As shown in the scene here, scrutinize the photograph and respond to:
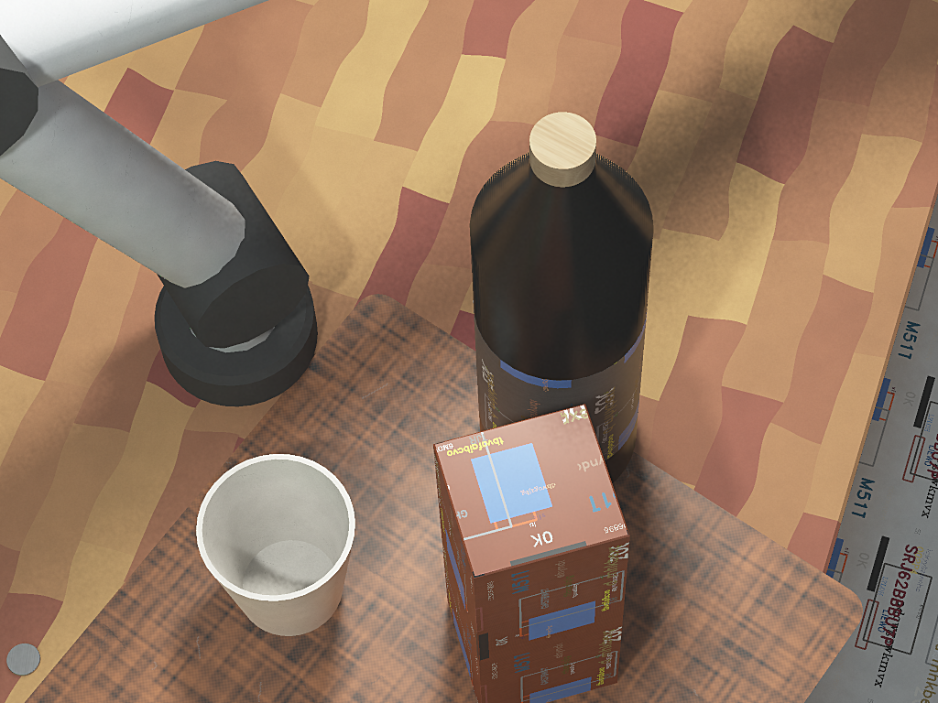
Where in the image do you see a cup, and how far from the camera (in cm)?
(278, 541), 135.4 cm

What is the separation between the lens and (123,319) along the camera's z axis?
1.424 m

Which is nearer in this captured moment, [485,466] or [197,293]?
[485,466]

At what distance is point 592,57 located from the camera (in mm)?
1497

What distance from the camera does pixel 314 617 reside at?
4.295 ft

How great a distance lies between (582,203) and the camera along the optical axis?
3.694ft

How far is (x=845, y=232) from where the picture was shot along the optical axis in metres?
1.437

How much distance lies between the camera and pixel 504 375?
1.245 metres

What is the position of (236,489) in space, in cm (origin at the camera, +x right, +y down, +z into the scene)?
(-12.2, 7.3, 129.6)

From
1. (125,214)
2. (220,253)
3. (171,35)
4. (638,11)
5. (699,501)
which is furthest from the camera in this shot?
(638,11)

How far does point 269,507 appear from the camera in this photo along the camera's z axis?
4.345 feet

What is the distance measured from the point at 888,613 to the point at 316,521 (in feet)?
2.575

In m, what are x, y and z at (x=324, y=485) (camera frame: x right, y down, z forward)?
(-0.076, 0.070, 1.292)

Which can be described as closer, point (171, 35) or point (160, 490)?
point (171, 35)

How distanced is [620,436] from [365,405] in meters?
0.159

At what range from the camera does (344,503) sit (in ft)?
4.190

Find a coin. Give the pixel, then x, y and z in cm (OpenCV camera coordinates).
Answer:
(23, 659), at (-24.1, 16.6, 132.9)

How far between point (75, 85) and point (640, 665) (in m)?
0.500

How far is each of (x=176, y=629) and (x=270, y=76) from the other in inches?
14.10
